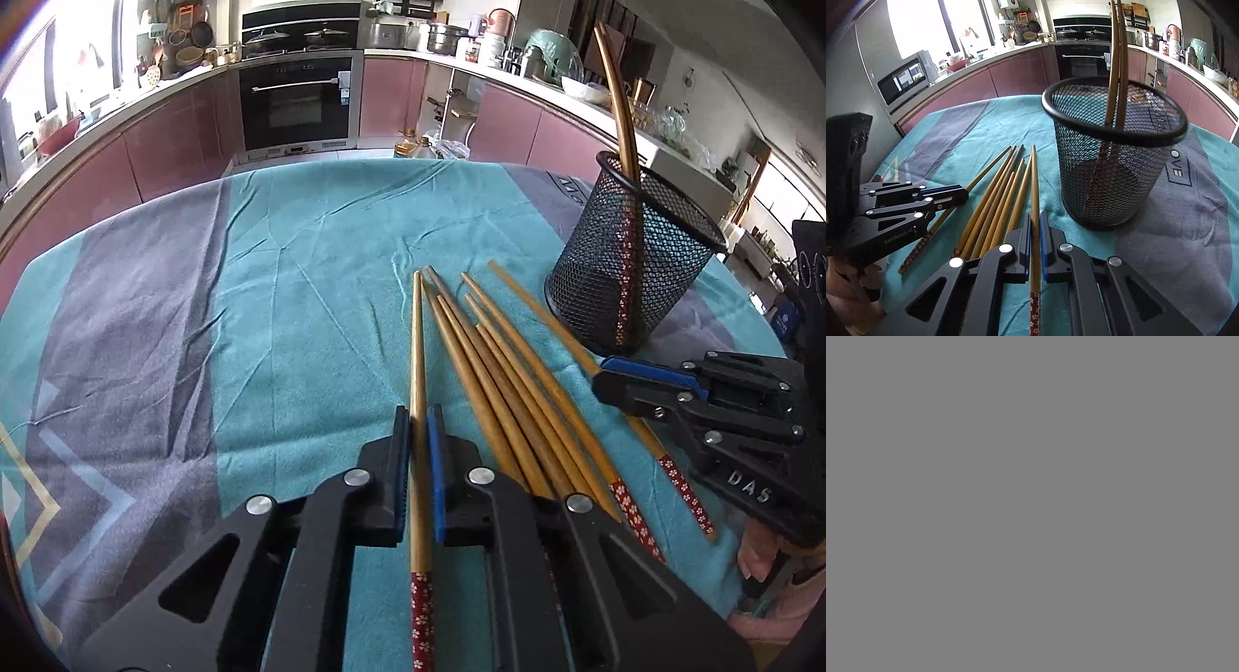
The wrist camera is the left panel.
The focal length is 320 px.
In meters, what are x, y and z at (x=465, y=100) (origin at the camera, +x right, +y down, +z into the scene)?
(0.241, -1.141, 1.238)

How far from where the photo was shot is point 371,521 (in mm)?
67

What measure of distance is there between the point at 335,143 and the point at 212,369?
7.572 feet

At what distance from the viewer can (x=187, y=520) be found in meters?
0.084

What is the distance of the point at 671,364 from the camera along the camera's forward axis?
168 mm

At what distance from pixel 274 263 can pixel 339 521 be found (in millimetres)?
156

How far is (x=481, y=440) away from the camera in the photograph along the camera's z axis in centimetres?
12.7

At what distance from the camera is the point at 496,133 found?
982mm

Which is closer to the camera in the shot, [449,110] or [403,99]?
[449,110]

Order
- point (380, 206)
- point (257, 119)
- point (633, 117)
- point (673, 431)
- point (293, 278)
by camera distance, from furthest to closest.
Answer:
point (257, 119)
point (633, 117)
point (380, 206)
point (293, 278)
point (673, 431)

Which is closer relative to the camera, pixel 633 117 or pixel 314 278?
pixel 314 278

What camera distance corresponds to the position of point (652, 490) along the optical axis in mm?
115

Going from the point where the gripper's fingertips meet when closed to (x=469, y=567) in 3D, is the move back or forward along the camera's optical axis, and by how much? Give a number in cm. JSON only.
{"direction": "back", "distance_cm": 3.7}

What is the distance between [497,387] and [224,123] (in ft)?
7.388

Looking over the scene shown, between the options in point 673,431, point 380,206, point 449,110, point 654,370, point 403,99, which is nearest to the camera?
point 673,431

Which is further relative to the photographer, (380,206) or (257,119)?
(257,119)

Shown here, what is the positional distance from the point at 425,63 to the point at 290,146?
107.9 cm

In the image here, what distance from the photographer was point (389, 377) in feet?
0.462

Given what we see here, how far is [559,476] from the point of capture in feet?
0.377

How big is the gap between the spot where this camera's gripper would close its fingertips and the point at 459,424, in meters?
0.019

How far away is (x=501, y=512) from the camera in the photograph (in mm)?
64

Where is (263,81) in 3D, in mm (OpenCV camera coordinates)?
(-967, -1604, 1358)

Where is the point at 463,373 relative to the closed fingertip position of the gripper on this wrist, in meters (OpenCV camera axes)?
(0.022, -0.017, 0.013)

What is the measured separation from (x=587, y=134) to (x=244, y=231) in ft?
2.643

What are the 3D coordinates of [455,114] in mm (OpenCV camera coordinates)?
(200, -1105, 1311)

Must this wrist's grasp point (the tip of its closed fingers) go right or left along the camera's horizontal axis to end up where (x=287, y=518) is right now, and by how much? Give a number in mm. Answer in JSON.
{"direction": "left", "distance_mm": 32}

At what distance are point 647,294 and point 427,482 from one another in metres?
0.139
